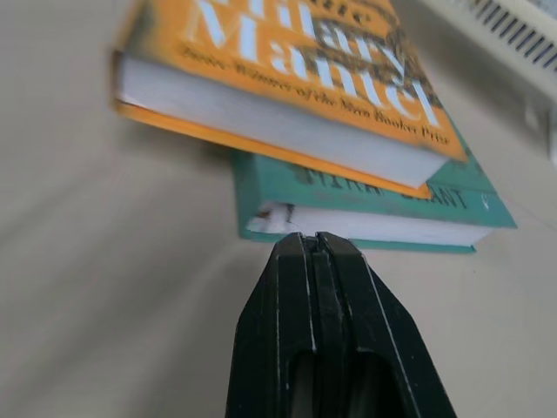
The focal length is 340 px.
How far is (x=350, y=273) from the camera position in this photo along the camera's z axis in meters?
0.07

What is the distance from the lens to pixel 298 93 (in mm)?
147

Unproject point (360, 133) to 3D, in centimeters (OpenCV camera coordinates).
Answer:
(4.0, -3.5, 15.9)

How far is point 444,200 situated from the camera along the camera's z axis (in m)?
0.20

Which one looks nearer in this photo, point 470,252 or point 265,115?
point 265,115

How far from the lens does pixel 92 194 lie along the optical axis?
14.5cm

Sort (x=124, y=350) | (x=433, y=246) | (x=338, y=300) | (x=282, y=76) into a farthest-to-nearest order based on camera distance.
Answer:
(x=433, y=246) → (x=282, y=76) → (x=124, y=350) → (x=338, y=300)

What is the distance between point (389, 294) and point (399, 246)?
14.6 cm

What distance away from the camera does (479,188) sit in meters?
0.23

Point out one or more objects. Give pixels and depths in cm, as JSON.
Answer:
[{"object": "thinner teal book", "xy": [383, 201], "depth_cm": 18.0}]

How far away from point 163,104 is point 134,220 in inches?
1.96

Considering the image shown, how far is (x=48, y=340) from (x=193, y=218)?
0.234ft

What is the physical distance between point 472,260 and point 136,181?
20.9cm

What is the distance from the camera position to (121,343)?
0.383ft

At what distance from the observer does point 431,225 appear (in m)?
0.20

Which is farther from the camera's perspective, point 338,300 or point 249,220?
point 249,220

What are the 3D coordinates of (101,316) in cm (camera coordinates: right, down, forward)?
(-6.0, 3.7, 11.9)

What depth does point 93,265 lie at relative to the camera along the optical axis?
0.421 feet
